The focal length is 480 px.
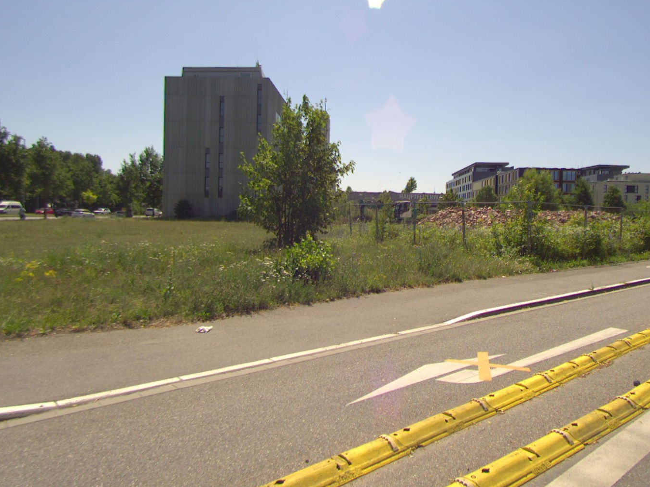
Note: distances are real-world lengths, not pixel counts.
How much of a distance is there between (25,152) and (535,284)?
60.7 m

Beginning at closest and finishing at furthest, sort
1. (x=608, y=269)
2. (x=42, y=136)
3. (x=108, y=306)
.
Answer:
(x=108, y=306) < (x=608, y=269) < (x=42, y=136)

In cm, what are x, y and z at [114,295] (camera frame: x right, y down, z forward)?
(-322, 76, 761)

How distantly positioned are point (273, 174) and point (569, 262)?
10034 millimetres

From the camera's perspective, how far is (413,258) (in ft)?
39.4

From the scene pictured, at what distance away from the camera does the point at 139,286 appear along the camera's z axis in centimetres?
827

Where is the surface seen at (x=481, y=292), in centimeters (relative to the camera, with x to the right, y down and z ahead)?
(310, 92, 934)

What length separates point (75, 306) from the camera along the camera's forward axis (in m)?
6.69

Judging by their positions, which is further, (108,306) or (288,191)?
(288,191)

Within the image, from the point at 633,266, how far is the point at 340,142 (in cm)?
1040

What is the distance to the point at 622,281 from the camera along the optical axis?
11289 mm

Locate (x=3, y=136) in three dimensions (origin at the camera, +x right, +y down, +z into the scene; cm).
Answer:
(-3459, -1123, 5334)

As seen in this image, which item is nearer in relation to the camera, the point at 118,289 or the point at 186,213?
the point at 118,289

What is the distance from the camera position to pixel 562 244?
596 inches

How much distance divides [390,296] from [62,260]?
7.33 meters

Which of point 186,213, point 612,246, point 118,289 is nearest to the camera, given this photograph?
point 118,289

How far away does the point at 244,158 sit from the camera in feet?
56.0

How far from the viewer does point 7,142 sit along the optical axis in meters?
53.9

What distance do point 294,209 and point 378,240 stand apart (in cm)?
563

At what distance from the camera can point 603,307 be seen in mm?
8228

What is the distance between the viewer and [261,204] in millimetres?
16352

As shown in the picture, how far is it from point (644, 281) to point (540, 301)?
5.34 m

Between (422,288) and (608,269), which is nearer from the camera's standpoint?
(422,288)
